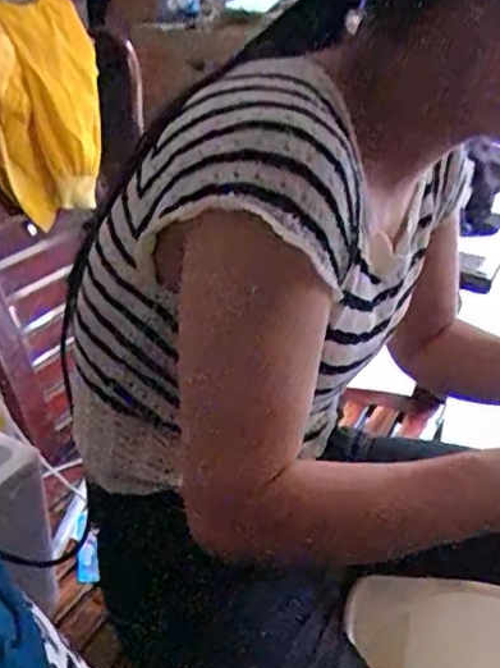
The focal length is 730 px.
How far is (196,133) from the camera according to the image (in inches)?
18.67

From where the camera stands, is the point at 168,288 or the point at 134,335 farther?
the point at 134,335

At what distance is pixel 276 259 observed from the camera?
437 mm

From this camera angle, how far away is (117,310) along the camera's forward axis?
1.857ft

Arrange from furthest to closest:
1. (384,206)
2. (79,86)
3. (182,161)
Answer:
(79,86) → (384,206) → (182,161)

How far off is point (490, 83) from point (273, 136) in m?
0.152

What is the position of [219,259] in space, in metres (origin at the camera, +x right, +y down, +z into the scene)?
(-0.019, -0.046, 0.461)

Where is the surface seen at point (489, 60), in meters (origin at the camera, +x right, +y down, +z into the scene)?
(0.142, -0.162, 0.459)

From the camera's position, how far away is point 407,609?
0.809 m

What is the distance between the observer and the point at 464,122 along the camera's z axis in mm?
581

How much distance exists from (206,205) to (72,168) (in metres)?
0.666

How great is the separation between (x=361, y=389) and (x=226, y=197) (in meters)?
0.819

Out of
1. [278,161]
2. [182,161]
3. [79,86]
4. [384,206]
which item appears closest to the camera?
[278,161]

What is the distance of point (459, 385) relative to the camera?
0.793m

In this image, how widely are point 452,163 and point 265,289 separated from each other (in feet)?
0.991

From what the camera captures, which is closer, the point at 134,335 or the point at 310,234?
the point at 310,234

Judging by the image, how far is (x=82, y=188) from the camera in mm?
1080

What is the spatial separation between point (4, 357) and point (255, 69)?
0.578 m

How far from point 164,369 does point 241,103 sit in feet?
0.648

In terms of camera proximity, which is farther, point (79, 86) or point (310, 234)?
point (79, 86)

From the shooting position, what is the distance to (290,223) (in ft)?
1.399

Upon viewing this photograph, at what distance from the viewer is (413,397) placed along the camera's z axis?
3.874 feet

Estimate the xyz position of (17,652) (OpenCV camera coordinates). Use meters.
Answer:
(-0.082, 0.112, 0.247)
